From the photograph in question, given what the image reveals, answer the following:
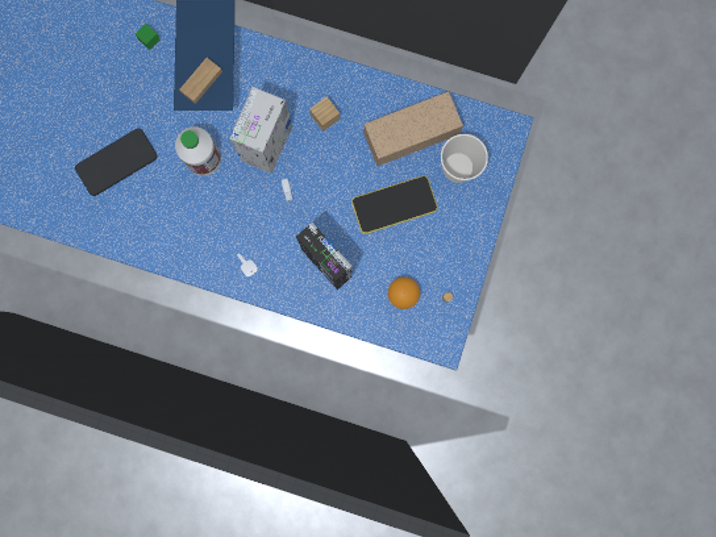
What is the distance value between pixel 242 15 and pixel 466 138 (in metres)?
1.02

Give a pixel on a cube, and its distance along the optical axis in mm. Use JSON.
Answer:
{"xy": [324, 113], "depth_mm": 1474}

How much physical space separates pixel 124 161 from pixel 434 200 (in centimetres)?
60.2

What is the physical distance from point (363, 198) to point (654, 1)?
1244 mm

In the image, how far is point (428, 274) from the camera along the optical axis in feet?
4.87

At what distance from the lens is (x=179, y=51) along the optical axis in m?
1.44

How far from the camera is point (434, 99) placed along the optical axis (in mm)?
1458

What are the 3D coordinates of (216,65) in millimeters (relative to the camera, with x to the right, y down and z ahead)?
(-258, -371, 1416)

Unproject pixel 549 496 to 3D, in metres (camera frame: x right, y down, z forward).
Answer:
(0.501, 0.598, 2.041)

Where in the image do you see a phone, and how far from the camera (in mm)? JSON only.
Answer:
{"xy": [394, 204], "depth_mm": 1489}

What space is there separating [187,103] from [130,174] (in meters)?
0.19

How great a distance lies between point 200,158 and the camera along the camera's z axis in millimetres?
1399

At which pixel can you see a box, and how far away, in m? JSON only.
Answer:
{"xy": [261, 129], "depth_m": 1.346}

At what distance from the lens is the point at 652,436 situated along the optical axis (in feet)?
6.76

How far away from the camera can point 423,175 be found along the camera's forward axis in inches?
58.96

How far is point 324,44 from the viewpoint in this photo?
217.2 cm

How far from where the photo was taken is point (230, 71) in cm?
143.2
